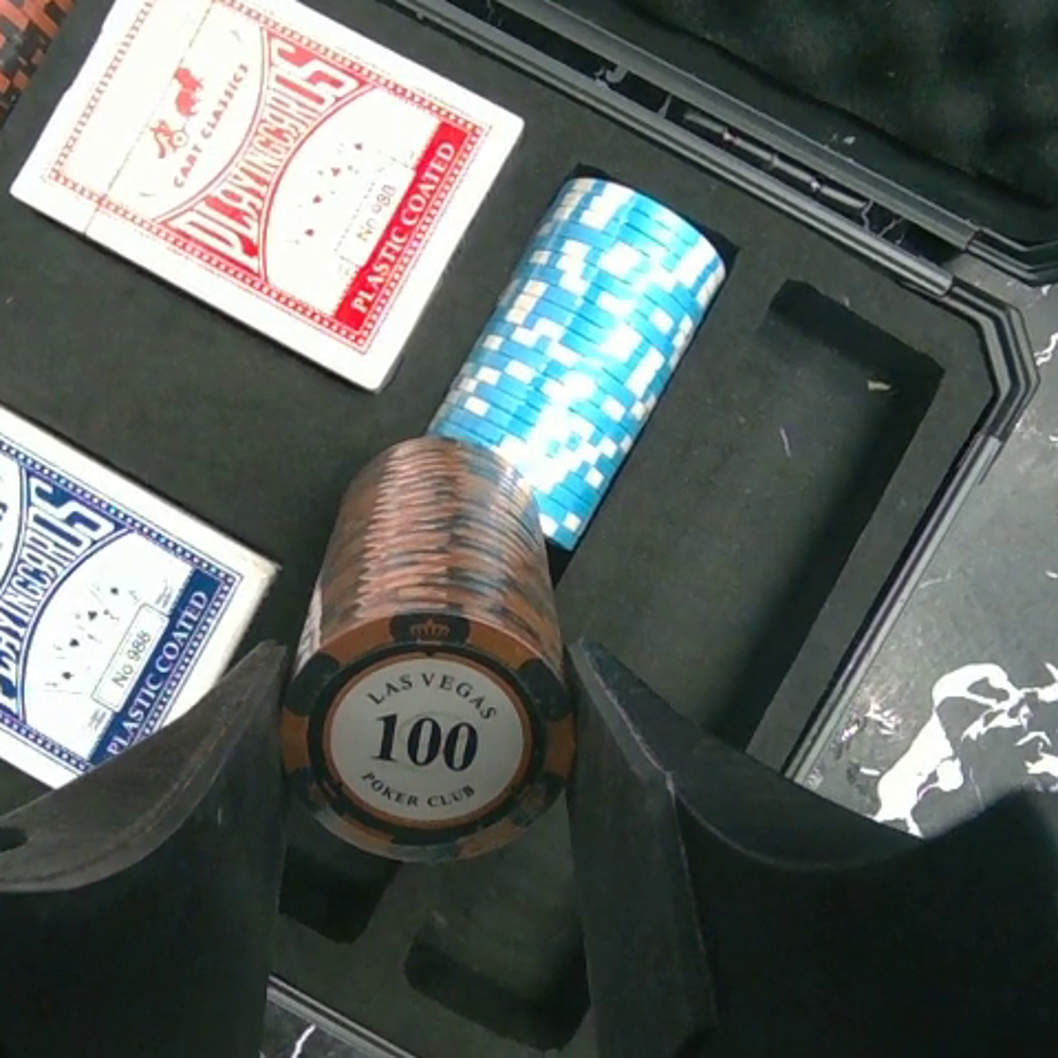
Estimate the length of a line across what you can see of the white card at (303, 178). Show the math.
Real size ≈ 8.8 cm
Opposite edges: (89, 62), (448, 257)
Apparent size = √((448 − 89)² + (257 − 62)²) = 409 px
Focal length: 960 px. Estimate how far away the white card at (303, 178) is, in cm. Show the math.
Depth = focal length × real size ÷ apparent size = 960 × 8.8 ÷ 409 = 20.7 cm
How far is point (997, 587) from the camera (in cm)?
25.1
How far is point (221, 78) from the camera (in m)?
0.201
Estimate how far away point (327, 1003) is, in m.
0.206
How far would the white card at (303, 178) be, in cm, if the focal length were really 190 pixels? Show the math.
Depth = focal length × real size ÷ apparent size = 190 × 8.8 ÷ 409 = 4.1 cm
